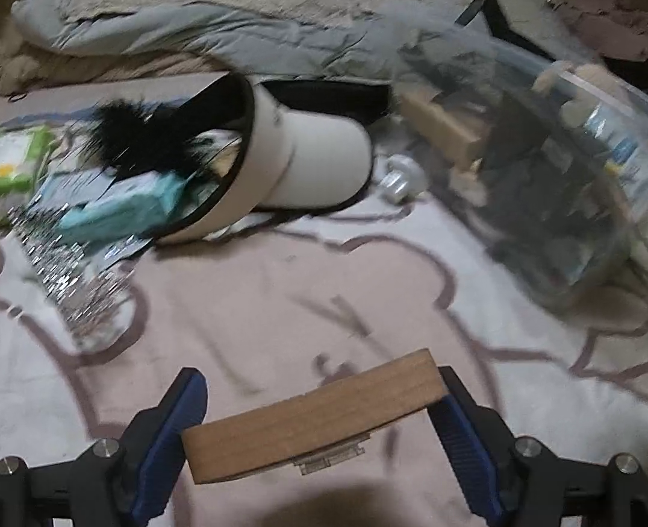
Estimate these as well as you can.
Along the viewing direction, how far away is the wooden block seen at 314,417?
About 8.7 cm.
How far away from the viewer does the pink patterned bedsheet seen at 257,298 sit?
About 26.8 cm.
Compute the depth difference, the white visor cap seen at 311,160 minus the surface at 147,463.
About 27.0 cm.
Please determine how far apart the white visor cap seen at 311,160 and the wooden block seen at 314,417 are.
About 28.4 cm.
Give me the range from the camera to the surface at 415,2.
About 75.1 cm.
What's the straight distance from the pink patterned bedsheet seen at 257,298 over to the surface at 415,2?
About 89.0 cm.
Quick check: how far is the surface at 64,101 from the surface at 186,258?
About 56.7 cm.
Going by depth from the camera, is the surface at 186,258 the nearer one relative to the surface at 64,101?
Yes.
